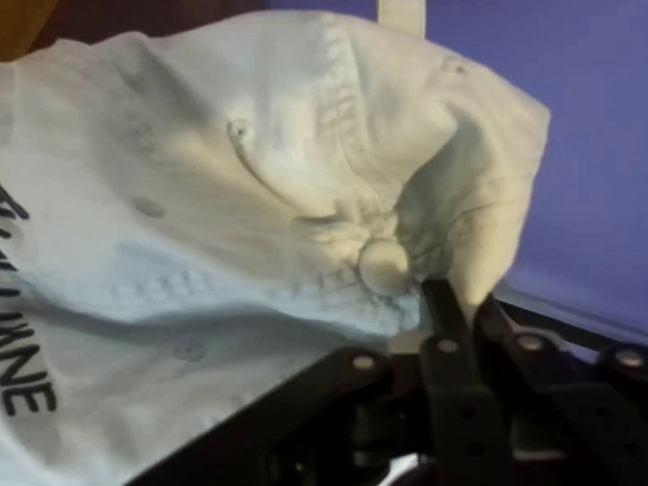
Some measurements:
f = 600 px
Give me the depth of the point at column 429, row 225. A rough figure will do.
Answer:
17 centimeters
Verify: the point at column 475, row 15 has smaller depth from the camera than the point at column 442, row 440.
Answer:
no
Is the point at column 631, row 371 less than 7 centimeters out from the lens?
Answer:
no
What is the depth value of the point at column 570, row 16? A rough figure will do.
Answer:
56 centimeters
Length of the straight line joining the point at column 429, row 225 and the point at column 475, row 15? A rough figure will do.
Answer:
48 centimeters
